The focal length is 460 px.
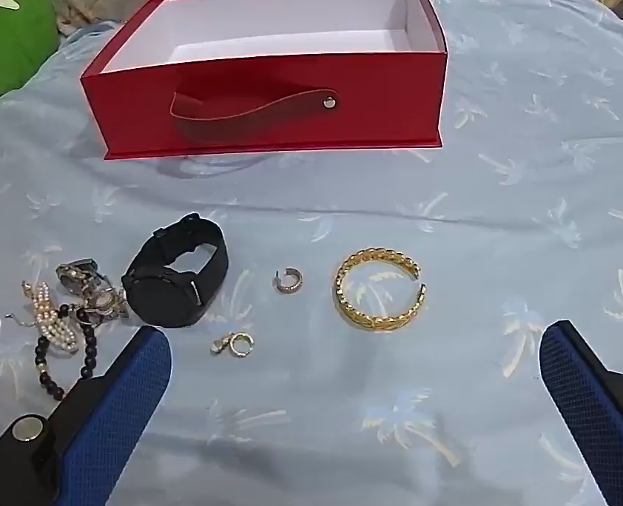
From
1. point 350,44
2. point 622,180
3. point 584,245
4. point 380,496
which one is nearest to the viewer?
point 380,496

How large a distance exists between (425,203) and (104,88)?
29.6cm

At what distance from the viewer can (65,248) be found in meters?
0.339

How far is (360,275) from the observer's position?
0.300 m

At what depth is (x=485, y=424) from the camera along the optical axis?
223 mm

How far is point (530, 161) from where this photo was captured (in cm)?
36.9

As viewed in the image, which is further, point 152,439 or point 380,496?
point 152,439

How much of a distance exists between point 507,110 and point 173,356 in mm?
391

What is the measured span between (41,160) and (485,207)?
44.5cm

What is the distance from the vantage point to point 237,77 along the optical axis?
351 millimetres

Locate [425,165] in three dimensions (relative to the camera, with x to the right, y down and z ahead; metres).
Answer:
(0.097, -0.074, 0.376)

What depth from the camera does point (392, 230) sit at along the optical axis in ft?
1.062

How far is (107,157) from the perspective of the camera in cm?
42.4

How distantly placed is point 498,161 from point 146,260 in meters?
0.298

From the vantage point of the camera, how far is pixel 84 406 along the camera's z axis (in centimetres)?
8.0

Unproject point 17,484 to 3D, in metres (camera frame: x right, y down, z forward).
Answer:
(-0.049, 0.039, 0.057)

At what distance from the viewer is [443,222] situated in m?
0.326

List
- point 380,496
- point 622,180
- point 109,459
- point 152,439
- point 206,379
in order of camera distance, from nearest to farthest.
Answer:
point 109,459, point 380,496, point 152,439, point 206,379, point 622,180

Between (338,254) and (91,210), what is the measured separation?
0.726 feet

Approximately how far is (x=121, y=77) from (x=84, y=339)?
22.1 centimetres

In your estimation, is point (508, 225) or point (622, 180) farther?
point (622, 180)

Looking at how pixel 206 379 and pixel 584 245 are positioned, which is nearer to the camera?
pixel 206 379

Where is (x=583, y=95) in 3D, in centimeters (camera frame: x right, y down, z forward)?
(31.6, -18.0, 44.4)
